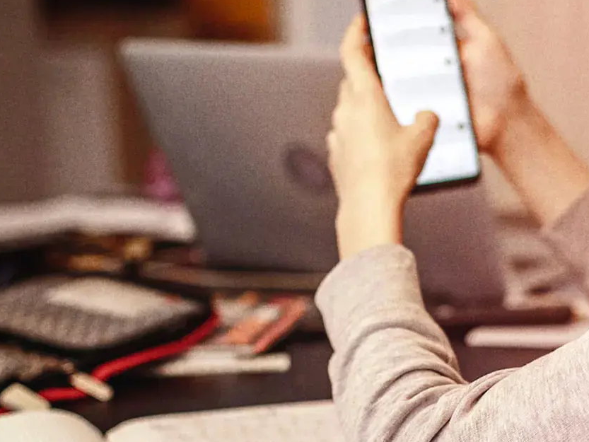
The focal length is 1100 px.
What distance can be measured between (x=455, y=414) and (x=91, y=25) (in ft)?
11.2

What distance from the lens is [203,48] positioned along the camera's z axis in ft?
3.98

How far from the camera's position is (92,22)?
391cm

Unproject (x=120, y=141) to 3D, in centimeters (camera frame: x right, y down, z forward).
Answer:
(-60, -28, 396)

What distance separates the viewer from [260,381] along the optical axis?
1.03m

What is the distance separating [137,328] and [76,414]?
127 mm

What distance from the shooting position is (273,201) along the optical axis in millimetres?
1279

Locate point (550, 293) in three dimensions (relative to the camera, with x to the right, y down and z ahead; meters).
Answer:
(0.30, 0.08, 1.25)

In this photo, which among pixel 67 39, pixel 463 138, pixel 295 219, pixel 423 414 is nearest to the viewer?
pixel 423 414

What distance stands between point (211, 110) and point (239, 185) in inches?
3.9

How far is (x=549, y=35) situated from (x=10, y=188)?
204cm

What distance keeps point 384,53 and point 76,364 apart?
39 cm

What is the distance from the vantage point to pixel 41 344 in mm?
1073

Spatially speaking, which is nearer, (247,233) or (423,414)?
(423,414)

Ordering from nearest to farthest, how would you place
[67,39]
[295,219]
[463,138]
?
1. [463,138]
2. [295,219]
3. [67,39]

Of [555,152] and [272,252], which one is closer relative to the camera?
[555,152]

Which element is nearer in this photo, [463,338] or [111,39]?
[463,338]

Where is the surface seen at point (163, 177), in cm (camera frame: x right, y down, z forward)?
(-22, -8, 196)

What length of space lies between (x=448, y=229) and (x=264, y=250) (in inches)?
11.4

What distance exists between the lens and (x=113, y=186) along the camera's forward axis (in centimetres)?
385

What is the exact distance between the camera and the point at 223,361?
1.08 metres

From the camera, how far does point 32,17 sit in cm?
355

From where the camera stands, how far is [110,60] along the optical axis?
388 cm
